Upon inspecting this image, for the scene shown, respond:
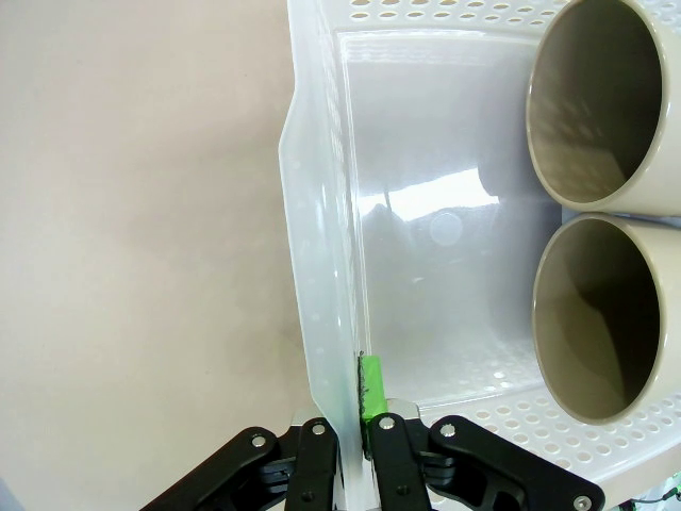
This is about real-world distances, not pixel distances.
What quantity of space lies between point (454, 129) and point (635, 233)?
91 millimetres

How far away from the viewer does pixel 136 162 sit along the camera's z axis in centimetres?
16.9

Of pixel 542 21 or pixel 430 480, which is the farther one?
pixel 542 21

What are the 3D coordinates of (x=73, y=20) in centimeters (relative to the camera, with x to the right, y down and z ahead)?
(-14.9, -13.5, 14.7)

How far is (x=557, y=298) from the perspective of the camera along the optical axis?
6.31 inches

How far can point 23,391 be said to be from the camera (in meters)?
0.211

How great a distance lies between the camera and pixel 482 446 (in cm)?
8.8

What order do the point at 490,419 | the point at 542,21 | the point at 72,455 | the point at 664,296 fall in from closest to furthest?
the point at 664,296
the point at 542,21
the point at 490,419
the point at 72,455

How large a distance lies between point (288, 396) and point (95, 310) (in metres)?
0.122

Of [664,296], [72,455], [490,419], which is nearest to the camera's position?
[664,296]

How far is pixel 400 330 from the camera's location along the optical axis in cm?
18.8

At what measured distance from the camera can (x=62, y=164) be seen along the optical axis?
0.168m

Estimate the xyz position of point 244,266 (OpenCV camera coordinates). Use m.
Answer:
(-0.046, 0.003, 0.182)

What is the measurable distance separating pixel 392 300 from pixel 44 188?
204 mm

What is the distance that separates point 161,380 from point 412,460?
0.556 feet

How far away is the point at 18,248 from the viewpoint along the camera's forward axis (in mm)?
180

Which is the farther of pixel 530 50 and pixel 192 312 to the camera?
pixel 192 312

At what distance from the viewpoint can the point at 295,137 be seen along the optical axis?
9.1cm

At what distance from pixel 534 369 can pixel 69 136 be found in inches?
11.31

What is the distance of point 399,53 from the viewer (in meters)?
0.153

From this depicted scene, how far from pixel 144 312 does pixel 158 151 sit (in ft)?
0.281

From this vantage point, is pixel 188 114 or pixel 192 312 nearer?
pixel 188 114

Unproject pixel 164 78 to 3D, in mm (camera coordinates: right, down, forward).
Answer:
(-85, -88, 158)
